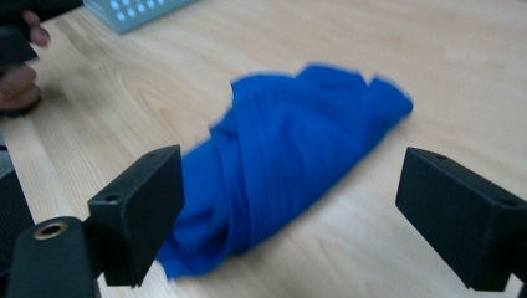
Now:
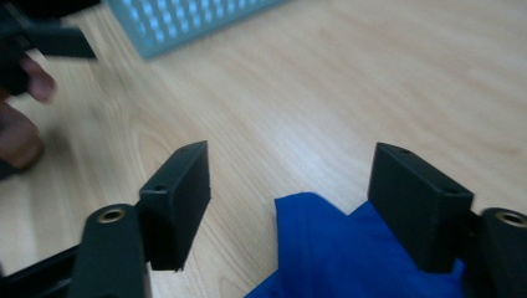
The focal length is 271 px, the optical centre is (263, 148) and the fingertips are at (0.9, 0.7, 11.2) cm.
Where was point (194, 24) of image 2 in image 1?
[159, 2]
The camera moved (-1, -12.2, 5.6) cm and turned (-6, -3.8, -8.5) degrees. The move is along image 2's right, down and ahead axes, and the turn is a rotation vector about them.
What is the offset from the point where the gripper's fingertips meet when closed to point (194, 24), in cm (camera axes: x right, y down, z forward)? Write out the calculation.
In image 1: (159, 2)
Lens distortion: small
Corrected for the turn = (159, 2) rotated by (6, 3.8, 8.5) degrees = (199, -47)
Disparity in y = -47 − 24 = -71 px
Pixels from centre = -47 − 148 = -195 px
Depth = (focal length × move down − pixels from centre × move ahead) ÷ disparity = (271 × (-12.2) − (-195) × 5.6) ÷ (-71) = (-3306.2 − (-1092)) ÷ (-71) = -2214.2 ÷ (-71) = 31.2 cm
Right of the camera ≈ -8.0 cm
Down from the camera ≈ -14.5 cm
Offset = (right, down, depth) − fingertips = (-8.0, -14.5, 31.2) − (0.9, 0.7, 11.2) = (-8.9, -15.2, 20.0) cm
Between the fingers? no
